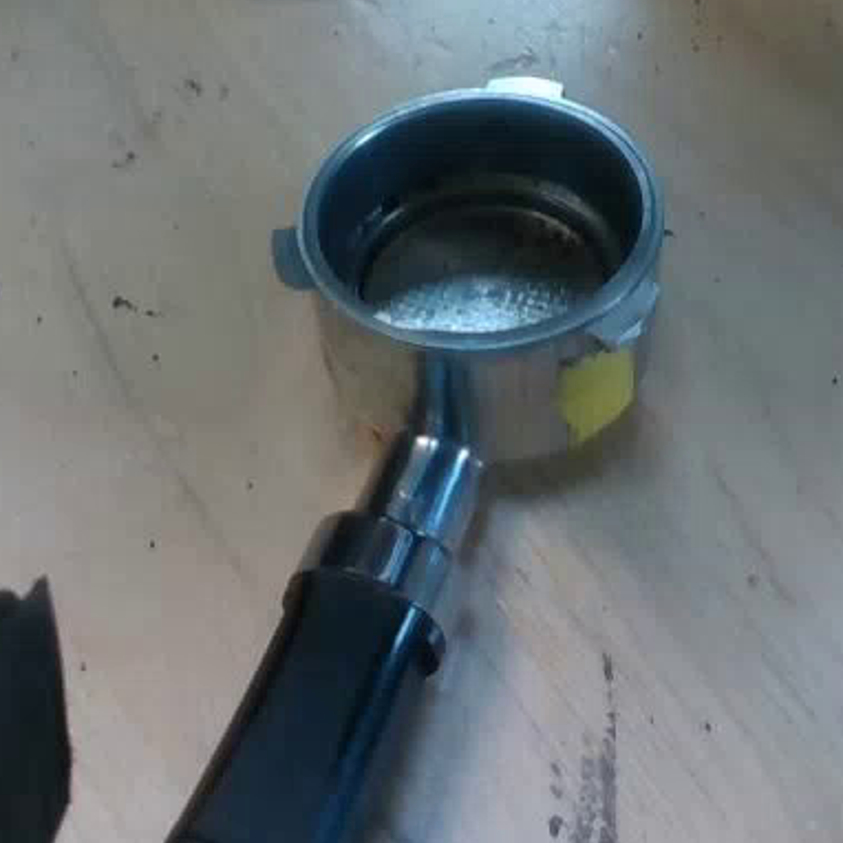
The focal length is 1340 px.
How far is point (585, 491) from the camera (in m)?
0.233
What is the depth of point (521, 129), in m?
0.235
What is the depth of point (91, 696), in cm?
21.6
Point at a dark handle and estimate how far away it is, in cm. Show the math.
Location: (287, 786)
Endpoints: (238, 709), (381, 779)
Span in the image = sqrt((381 - 238)^2 + (779 - 709)^2) = 159 px
True span: about 2.2 cm
Depth = focal length * true span / span in the image = 1340 * 2.2 / 159 = 18.5 cm
